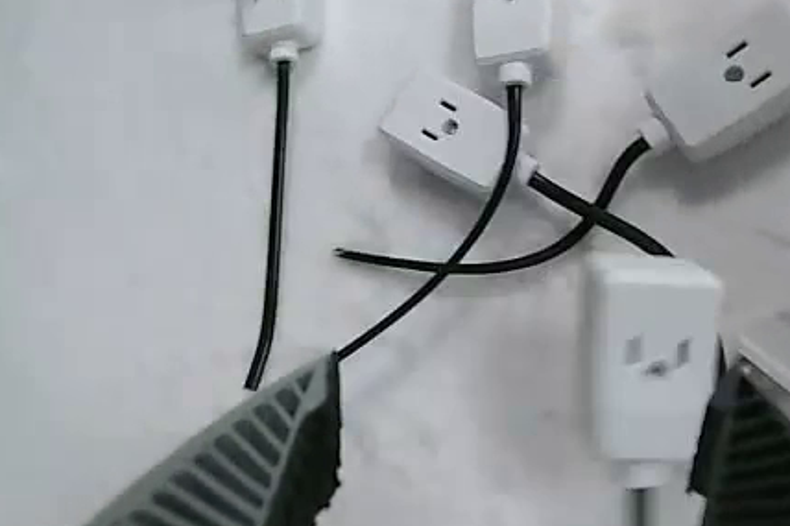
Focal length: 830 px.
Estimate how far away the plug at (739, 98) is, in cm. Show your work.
Actual size ≈ 3.0 cm
Edge pixels: (706, 45), (758, 129)
Size in pixels = √((758 − 706)² + (129 − 45)²) = 99 px
Depth = focal length × actual size ÷ size in pixels = 830 × 3.0 ÷ 99 = 25.2 cm
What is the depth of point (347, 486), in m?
0.292
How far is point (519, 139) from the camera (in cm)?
27.3
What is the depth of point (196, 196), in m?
0.345
